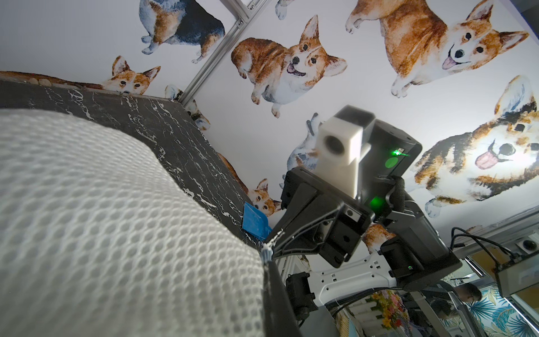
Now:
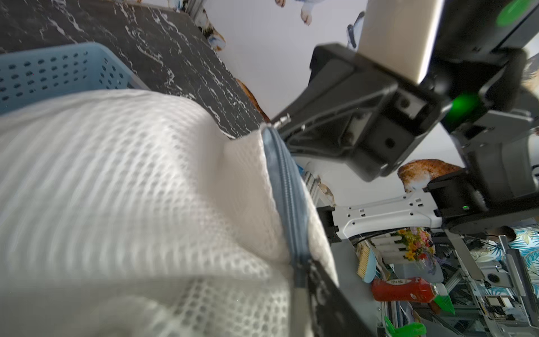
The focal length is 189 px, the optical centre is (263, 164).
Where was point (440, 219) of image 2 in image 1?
[394, 279]
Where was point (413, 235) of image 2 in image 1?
[385, 299]
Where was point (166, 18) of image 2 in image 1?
[162, 107]
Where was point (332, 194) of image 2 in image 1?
[307, 260]
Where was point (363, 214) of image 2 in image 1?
[334, 279]
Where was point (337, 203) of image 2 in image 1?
[312, 269]
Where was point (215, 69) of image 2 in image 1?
[201, 146]
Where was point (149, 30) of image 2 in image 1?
[148, 116]
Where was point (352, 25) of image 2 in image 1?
[310, 121]
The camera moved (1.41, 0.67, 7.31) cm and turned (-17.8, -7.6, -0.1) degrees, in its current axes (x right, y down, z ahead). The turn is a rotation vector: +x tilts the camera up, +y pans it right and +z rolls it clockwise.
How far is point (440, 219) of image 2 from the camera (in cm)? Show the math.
Same point in image 1: (394, 279)
Lens distortion: small, but non-square pixels can throw off triangulation
Depth ~ 36.1 cm
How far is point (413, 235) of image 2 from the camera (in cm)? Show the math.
Same point in image 1: (385, 299)
Lens distortion: small, but non-square pixels can throw off triangulation
Depth ~ 74.4 cm
